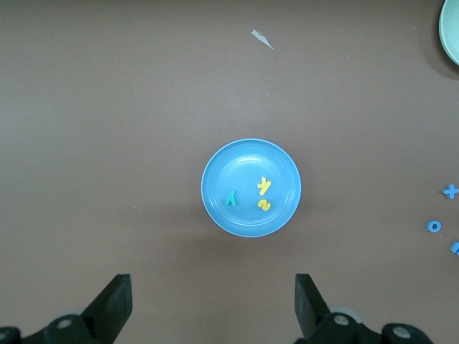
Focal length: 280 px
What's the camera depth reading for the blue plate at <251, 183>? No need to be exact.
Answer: Around 57 centimeters.
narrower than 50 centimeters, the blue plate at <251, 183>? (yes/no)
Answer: Yes
